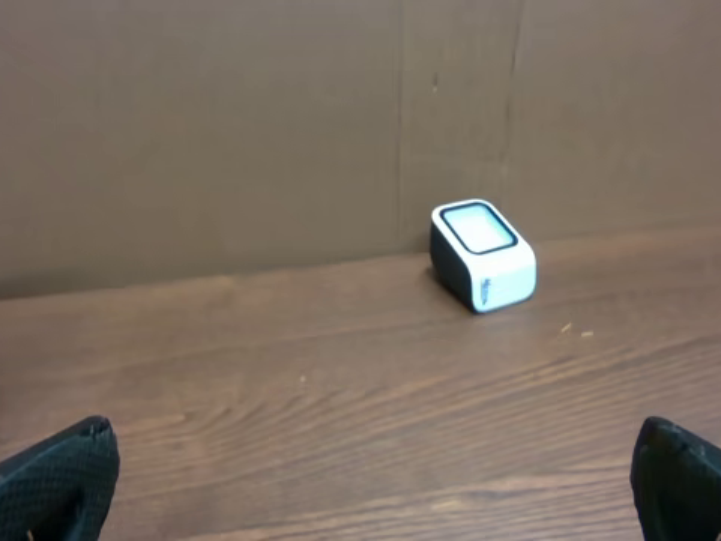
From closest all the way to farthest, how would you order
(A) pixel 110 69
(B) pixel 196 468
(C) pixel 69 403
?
(B) pixel 196 468 → (C) pixel 69 403 → (A) pixel 110 69

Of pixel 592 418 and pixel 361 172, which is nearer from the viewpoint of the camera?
pixel 592 418

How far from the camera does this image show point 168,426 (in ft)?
1.402

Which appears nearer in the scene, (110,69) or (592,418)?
(592,418)

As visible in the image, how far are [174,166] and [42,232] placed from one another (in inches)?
7.52

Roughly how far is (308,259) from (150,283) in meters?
0.211

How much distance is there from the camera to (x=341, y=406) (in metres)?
0.441

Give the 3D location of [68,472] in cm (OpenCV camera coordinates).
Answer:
(-4.9, 3.4, 8.2)

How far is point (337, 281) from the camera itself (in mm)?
635

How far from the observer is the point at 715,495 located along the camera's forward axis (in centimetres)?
6.7

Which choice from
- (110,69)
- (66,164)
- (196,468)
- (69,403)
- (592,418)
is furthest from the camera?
(66,164)

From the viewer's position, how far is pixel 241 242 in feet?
2.167

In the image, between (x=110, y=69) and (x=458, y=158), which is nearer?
(x=110, y=69)

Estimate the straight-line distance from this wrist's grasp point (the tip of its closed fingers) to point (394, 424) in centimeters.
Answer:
34.0

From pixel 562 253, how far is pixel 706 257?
0.632 feet

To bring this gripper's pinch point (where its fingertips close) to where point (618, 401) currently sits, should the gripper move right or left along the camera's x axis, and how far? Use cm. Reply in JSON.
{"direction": "right", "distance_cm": 23.1}

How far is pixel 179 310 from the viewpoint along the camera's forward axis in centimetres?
59.0

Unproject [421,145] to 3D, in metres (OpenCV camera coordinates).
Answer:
(0.079, -0.163, 0.632)

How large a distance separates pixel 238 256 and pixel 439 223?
278 millimetres

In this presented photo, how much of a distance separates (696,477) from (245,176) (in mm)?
602

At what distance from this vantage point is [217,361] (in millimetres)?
502

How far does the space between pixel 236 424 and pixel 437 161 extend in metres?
0.413

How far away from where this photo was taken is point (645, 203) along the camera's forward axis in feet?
2.390

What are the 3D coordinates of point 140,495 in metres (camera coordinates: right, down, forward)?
(-0.166, 0.170, 0.367)

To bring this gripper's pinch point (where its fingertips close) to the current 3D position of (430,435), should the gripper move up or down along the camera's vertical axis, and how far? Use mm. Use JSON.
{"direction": "down", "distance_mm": 104}

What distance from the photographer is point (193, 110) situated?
57.5 centimetres

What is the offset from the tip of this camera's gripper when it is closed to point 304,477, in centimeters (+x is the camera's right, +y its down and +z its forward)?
(-4.4, 12.6, 28.1)
